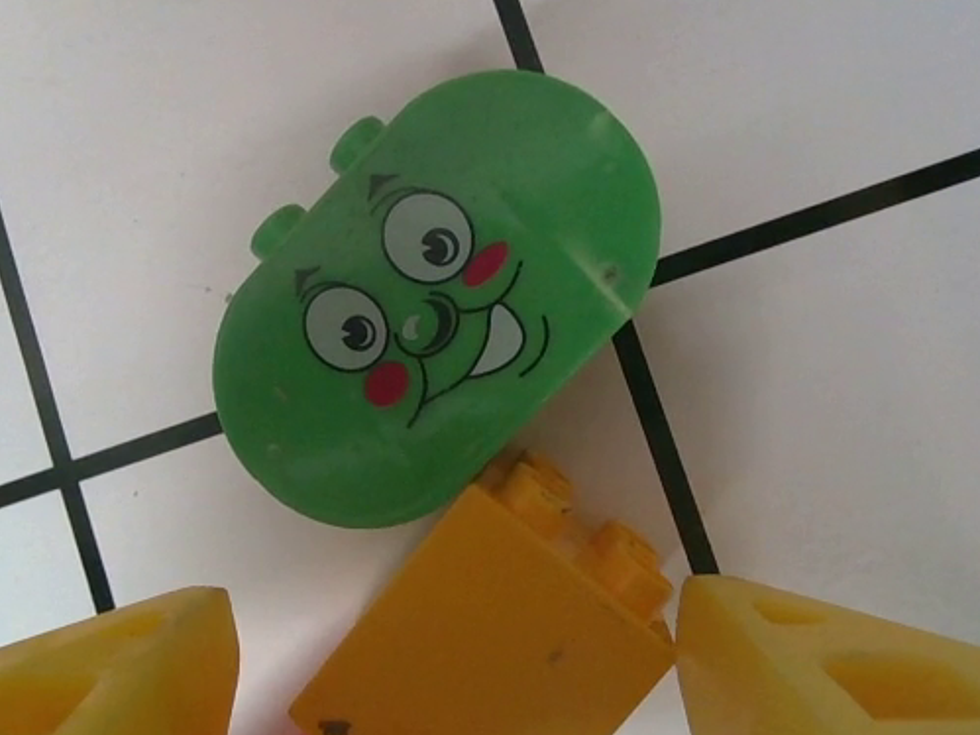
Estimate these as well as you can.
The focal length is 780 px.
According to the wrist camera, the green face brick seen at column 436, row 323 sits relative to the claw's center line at 3 cm up.
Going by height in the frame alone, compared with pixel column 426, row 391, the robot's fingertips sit lower.
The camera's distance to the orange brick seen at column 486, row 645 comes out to 9 cm.
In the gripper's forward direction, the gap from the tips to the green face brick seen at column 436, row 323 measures 2 cm.
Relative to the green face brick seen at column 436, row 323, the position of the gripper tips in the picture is lower.
